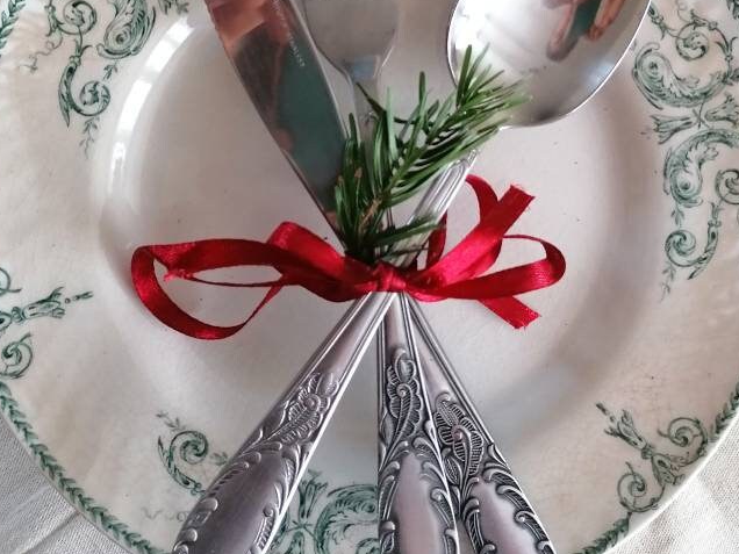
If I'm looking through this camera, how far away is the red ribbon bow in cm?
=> 32.8 centimetres.
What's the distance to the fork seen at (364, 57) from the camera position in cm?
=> 35.0 centimetres.
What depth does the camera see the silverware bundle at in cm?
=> 33.9 centimetres.
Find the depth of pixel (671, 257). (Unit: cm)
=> 34.9 centimetres.
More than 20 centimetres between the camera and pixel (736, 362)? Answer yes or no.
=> Yes.
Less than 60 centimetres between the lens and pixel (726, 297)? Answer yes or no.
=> Yes.
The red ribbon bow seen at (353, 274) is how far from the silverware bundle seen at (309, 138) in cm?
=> 3.7 centimetres.
